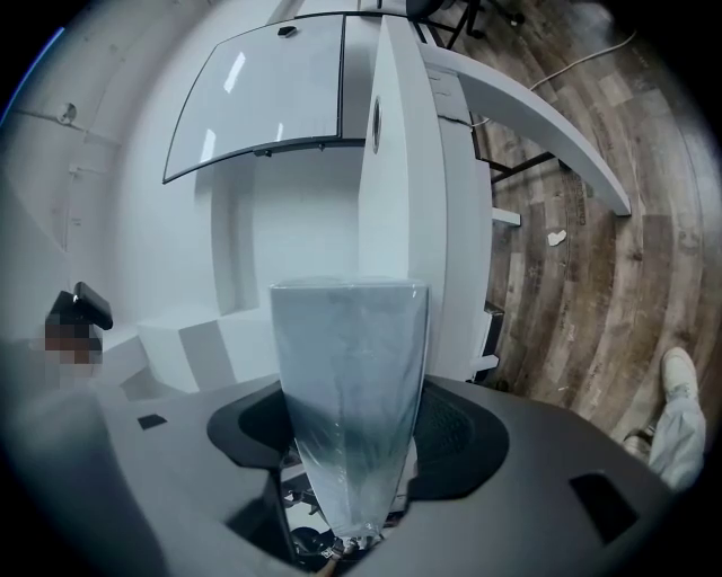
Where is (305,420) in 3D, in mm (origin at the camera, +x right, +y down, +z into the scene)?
(-26, 63, 68)

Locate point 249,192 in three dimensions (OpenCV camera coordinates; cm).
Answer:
(-60.1, -53.7, 76.7)

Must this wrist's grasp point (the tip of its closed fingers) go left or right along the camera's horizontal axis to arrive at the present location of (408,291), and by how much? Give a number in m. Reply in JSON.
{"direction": "right", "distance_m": 0.025}

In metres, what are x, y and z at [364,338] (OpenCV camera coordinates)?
(0.002, 0.018, 0.062)

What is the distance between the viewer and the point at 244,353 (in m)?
0.75

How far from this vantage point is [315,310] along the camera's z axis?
6.1 centimetres

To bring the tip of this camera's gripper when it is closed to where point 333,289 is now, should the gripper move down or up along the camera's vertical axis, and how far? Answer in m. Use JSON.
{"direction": "up", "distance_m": 0.053}

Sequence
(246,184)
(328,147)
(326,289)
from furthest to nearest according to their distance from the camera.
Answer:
(246,184)
(328,147)
(326,289)

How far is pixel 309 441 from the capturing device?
0.07 m

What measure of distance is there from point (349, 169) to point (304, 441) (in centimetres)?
99.6

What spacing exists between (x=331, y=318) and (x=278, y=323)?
0.02 m

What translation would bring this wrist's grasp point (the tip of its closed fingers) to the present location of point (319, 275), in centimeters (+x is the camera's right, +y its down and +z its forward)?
(-20.1, -12.8, 77.0)

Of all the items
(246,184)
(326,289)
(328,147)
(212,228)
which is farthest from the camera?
(246,184)

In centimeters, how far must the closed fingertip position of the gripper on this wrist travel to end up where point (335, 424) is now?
4.0

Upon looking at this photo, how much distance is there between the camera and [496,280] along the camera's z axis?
2.646 ft

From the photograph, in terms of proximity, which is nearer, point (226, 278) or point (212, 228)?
point (212, 228)

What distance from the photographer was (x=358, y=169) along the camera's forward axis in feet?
2.55

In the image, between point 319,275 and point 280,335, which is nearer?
point 280,335

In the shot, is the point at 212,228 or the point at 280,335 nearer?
the point at 280,335

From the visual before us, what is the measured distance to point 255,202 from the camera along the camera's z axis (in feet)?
2.56

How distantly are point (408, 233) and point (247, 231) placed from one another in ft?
3.30

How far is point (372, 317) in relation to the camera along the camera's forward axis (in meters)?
0.06

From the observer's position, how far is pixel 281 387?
66 millimetres

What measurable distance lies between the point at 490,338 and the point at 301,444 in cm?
102.5

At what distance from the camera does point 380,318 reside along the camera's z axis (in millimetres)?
62

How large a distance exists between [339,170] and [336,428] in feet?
3.24

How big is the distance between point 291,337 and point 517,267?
1.01m
